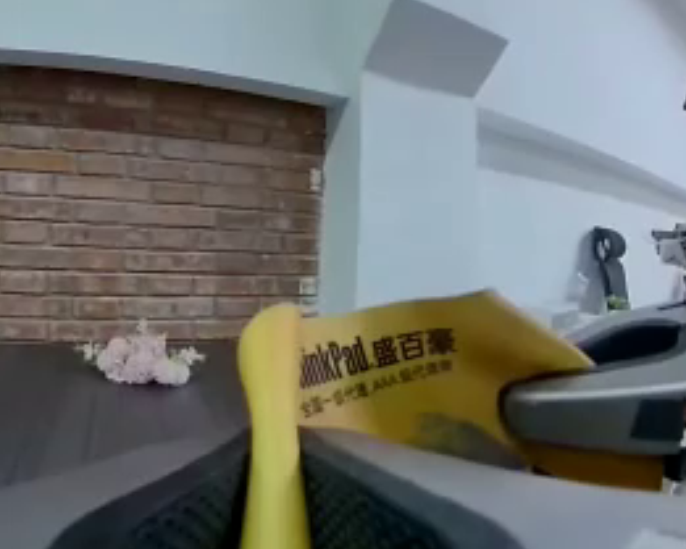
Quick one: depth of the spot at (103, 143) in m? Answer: 0.816
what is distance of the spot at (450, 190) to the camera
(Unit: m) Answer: 1.115
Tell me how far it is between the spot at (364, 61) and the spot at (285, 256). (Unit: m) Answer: 0.562
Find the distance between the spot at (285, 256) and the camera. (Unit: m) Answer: 1.091
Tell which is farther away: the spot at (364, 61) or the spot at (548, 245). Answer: spot at (548, 245)
